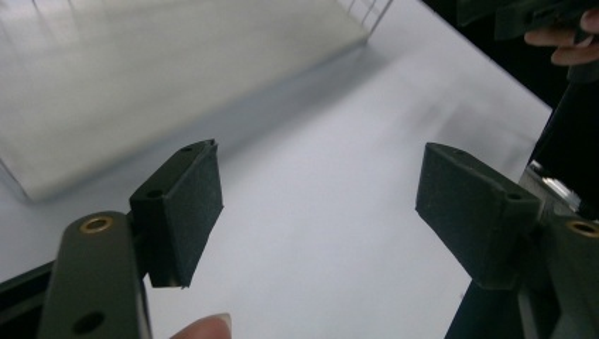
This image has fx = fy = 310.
Q1. Camera distance of the spot at (582, 174)? Tell me briefly.
A1. Depth: 130.9 cm.

Q2. Camera-to-spot at (192, 321) range? Tell me briefly.
A2. 19.0 cm.

Q3. Tell me how much more distant the spot at (349, 202) is than the spot at (44, 288). Tell me briefly.
A3. 21.3 cm behind.

Q4. Which object lies further away from the lens, the spot at (438, 305) or the spot at (428, 212)? Tell me briefly.
A4. That would be the spot at (438, 305).

Q5. distance from camera to the spot at (305, 170)? Tell me briefly.
A5. Roughly 27.7 cm from the viewpoint.

